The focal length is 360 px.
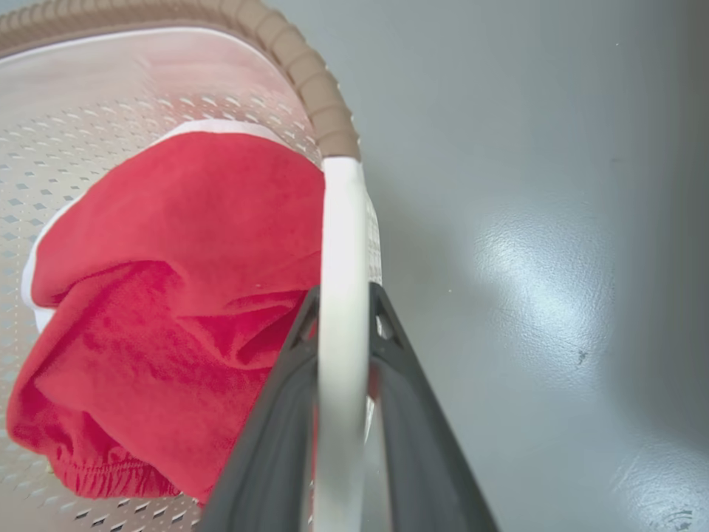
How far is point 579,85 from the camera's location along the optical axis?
293 mm

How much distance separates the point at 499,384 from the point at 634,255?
0.484 feet

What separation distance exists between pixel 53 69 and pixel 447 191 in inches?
11.00

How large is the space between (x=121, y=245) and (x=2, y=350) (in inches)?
7.40

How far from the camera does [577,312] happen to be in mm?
303

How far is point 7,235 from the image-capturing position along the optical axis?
0.219 metres

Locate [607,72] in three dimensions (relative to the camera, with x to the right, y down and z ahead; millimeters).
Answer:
(198, -151, 288)

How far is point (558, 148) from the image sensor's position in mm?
299

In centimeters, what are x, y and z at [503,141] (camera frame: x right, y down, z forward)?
(12.4, -10.4, 31.0)

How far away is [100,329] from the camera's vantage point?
0.141 m

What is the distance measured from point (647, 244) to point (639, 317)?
0.057 metres

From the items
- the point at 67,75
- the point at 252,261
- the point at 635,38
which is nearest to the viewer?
the point at 252,261

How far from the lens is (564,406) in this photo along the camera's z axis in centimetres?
30.9

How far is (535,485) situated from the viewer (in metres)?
0.318

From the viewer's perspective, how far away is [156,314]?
14.0 centimetres

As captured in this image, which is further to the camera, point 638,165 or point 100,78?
point 638,165

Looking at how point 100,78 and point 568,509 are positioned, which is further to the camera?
point 568,509

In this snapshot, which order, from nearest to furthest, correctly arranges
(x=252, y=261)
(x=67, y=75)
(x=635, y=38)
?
1. (x=252, y=261)
2. (x=67, y=75)
3. (x=635, y=38)

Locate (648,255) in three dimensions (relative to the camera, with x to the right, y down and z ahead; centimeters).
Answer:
(22.5, -0.8, 28.7)

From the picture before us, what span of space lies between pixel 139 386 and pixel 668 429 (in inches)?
14.75

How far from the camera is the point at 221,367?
138 millimetres

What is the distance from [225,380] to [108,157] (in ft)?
0.564

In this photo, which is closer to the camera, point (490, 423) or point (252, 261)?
point (252, 261)
